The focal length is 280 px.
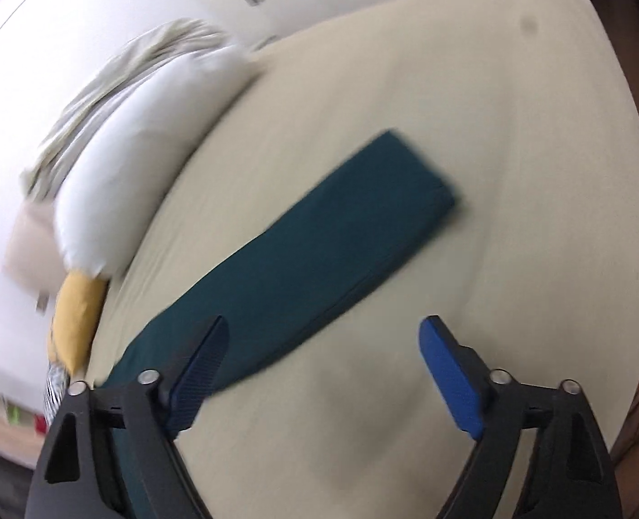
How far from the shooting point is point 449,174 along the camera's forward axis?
141 millimetres

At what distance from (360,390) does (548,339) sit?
0.285 ft

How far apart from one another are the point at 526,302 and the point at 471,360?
0.121 ft

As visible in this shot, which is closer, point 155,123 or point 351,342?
point 351,342

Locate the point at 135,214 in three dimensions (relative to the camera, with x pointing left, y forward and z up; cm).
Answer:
(34.3, 43.3, 7.9)

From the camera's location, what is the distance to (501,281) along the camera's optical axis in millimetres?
103

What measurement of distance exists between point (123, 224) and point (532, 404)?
0.570m

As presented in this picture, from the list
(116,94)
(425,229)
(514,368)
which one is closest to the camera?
(514,368)

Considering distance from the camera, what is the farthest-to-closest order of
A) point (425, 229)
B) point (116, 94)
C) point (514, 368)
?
point (116, 94) → point (425, 229) → point (514, 368)

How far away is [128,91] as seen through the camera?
1.172 ft

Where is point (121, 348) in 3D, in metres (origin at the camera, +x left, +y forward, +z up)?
(0.299, 0.331, -0.139)

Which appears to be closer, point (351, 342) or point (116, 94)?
point (351, 342)

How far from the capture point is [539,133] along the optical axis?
0.112 m

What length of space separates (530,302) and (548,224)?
0.038m

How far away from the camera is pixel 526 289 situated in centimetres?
9.4

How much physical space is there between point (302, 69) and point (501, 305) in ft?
1.359

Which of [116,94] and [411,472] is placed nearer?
[411,472]

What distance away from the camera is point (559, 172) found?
3.86 inches

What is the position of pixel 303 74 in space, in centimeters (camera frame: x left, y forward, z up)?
(2.4, 34.1, 26.8)

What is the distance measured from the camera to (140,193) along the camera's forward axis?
42.6cm

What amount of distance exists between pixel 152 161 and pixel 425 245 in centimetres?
48.7

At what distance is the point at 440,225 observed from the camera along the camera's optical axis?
0.133 meters

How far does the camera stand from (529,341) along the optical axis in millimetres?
85
